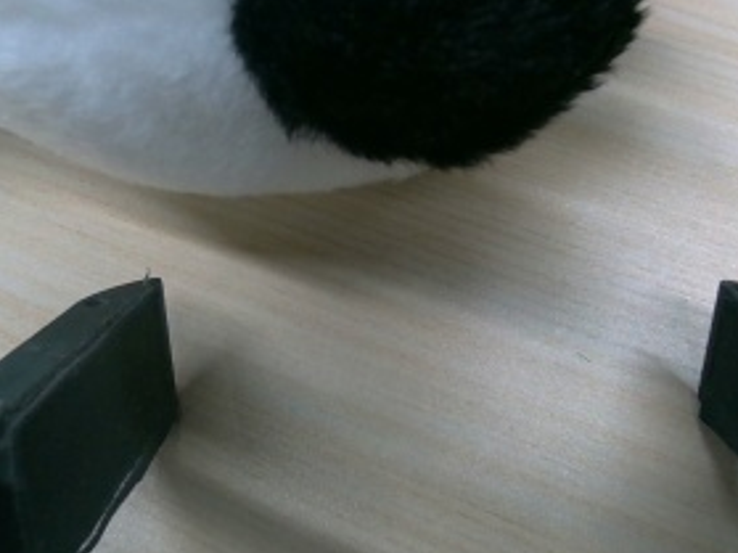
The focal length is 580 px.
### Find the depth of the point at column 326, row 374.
12.5 centimeters.

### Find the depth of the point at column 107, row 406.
7.6 centimeters.

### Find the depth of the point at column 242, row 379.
12.6 centimeters.

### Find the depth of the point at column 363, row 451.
11.8 centimeters.

